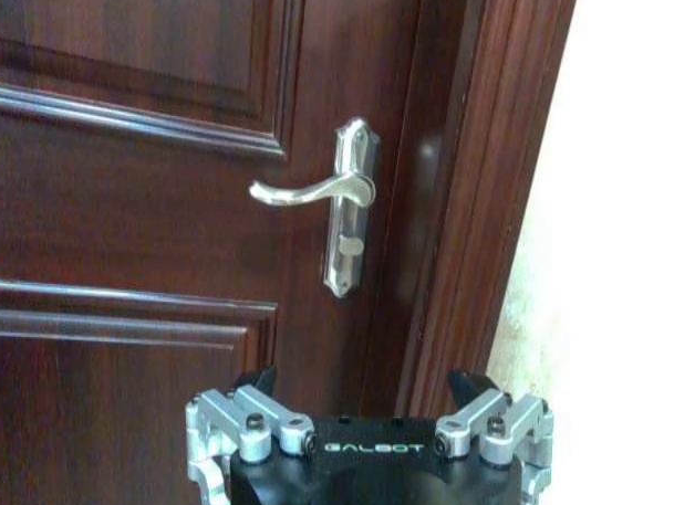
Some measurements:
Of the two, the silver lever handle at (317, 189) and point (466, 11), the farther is the silver lever handle at (317, 189).
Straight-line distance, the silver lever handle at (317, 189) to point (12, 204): 31.4 centimeters.
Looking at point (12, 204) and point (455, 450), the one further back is point (12, 204).
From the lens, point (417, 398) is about 36.2 centimeters away.
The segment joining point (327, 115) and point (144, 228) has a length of 22.2 centimeters.
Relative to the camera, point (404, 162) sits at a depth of 40.2 centimeters.
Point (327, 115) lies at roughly 40.2 centimeters from the camera.
